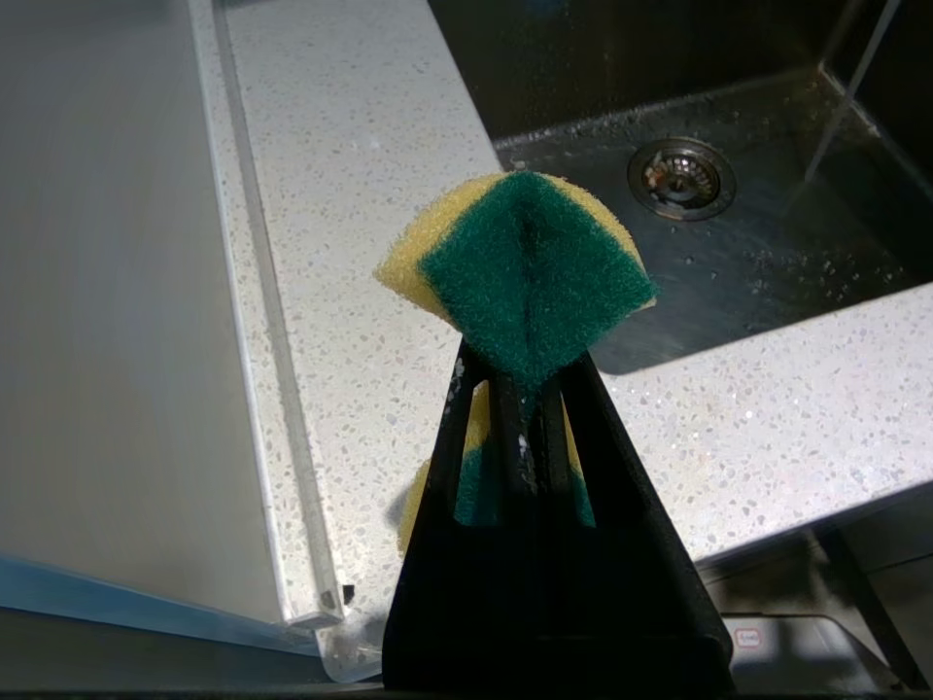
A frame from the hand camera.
A grasp on the round drain requires a jaw opening of about 118 millimetres.
